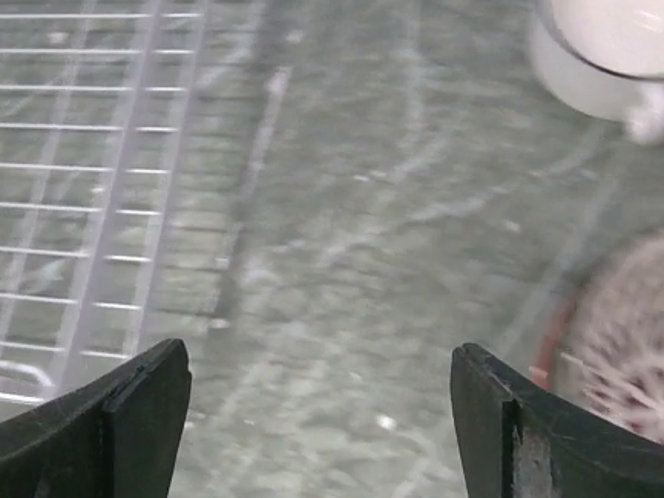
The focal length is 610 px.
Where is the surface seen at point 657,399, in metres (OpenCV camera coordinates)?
(0.126, 0.058, 0.226)

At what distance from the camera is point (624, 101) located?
322mm

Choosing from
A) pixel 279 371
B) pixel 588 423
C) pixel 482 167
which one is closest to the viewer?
pixel 588 423

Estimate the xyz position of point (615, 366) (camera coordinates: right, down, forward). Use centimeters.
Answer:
(11.0, 4.6, 22.9)

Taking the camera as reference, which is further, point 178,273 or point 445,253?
point 178,273

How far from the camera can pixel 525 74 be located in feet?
1.232

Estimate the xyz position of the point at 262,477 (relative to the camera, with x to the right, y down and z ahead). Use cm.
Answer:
(-3.7, 12.3, 31.9)

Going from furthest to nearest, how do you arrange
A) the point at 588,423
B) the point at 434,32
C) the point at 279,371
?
1. the point at 434,32
2. the point at 279,371
3. the point at 588,423

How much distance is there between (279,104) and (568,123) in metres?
0.179

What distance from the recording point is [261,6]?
428 millimetres

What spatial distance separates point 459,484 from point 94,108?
1.112 feet

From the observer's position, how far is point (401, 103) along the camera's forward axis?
38.3 centimetres

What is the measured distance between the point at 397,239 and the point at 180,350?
224 mm

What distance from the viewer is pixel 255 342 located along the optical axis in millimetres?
345

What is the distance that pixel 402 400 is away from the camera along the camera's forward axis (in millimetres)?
320

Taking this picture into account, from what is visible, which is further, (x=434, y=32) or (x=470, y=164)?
(x=434, y=32)

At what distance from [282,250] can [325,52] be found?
14.0 centimetres

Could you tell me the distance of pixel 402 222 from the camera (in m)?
0.355

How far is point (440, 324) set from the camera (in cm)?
33.1

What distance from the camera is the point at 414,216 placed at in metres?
0.355

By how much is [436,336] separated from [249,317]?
108 mm

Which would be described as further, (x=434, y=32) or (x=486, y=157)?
(x=434, y=32)

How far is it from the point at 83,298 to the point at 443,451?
0.235m
